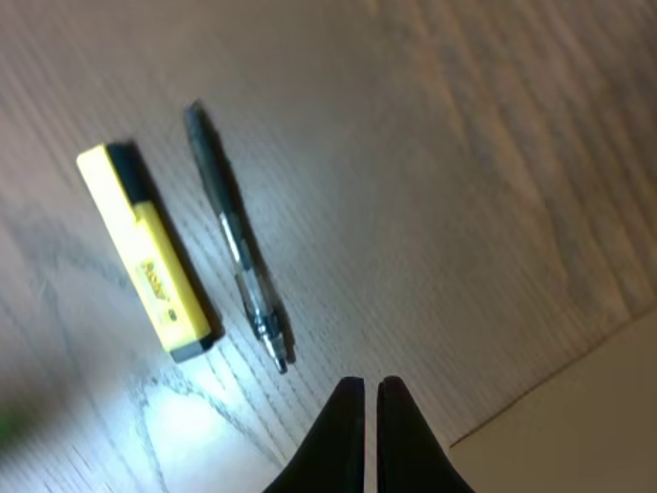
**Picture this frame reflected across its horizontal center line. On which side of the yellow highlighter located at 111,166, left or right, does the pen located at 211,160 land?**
right

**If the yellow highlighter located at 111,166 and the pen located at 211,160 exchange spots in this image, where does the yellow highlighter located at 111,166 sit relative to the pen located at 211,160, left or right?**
right

